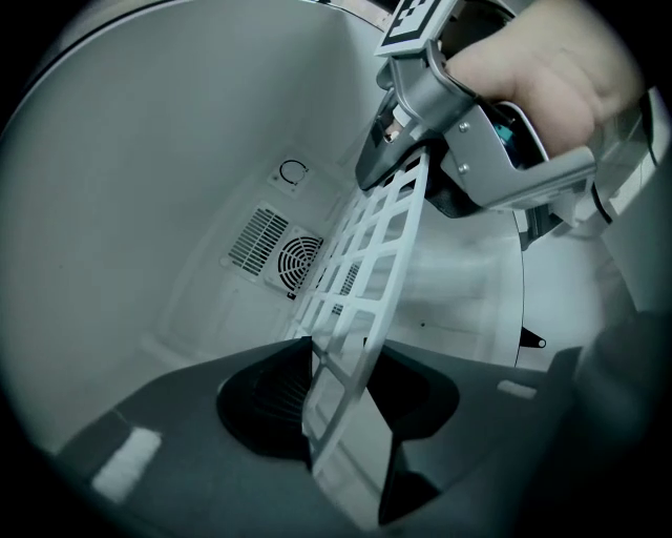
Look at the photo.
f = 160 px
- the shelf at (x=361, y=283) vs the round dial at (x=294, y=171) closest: The shelf
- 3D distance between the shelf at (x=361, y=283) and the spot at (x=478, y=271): 26.1 cm
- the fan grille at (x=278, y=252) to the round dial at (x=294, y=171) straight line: 13.4 cm
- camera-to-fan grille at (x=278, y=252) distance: 20.7 cm
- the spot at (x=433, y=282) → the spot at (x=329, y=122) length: 34.3 cm
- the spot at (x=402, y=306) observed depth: 30.8 cm
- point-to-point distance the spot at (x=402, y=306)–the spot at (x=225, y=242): 32.8 cm
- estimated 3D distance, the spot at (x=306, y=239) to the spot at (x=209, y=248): 13.0 cm
